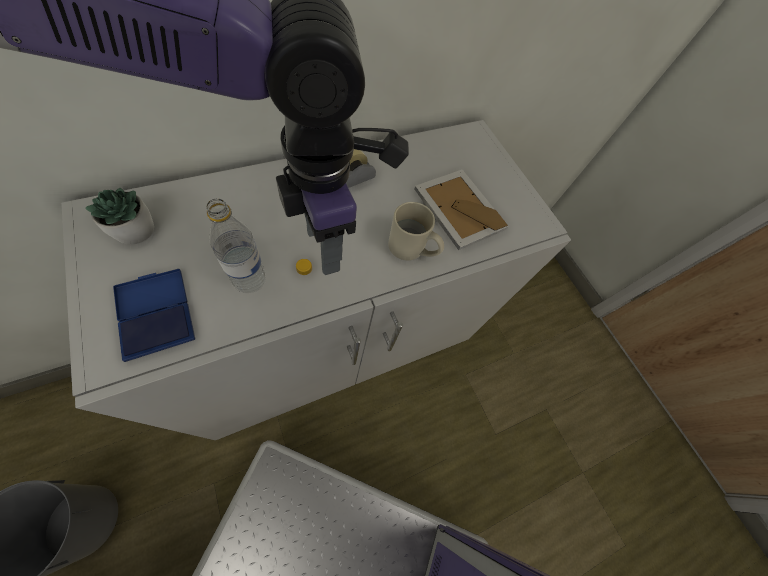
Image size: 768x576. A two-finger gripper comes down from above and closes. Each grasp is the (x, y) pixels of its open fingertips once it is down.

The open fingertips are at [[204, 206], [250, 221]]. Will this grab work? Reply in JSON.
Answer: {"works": true}

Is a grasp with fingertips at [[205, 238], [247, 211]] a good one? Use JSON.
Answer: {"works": true}

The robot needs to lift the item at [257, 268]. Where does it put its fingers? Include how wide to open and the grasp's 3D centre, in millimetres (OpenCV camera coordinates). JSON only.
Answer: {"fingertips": [[205, 231], [243, 219]], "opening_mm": 54, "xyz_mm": [-228, -90, 504]}

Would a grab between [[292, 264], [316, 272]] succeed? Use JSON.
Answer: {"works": true}

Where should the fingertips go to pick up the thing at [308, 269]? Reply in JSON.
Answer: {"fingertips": [[290, 270], [316, 266]]}

